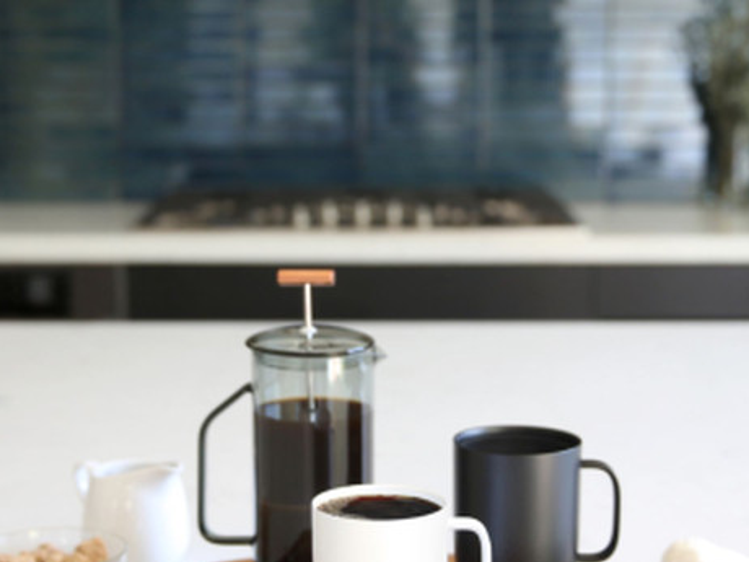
How far does the metal plunger rod near (308, 311) lie from the point of view of this shot?
A: 8.5 ft B: 4.7 ft
B

depth check: point (349, 465) vs point (57, 461), which is farther
A: point (349, 465) B: point (57, 461)
B

From the camera's point of view, is the black ceramic mug near (525, 513) more than 9.4 ft away?
A: No B: Yes
A

Depth to point (298, 442), please.
A: 4.7 ft B: 10.4 ft
A

In this picture, how far from the camera is point (523, 559)?
A: 4.6 ft B: 9.2 ft C: 18.2 ft D: 36.1 ft
A

distance camera the glass carafe of french press
A: 4.7 ft B: 7.2 ft
A

The glass carafe of french press near (298, 437) is how far from the metal plunger rod near (308, 311)?
A: 0.3 ft B: 0.4 ft
A

How far is it from point (57, 461) over to the black ceramic mug near (525, 513)?
A: 3.5 ft B: 1.8 ft C: 7.1 ft
B

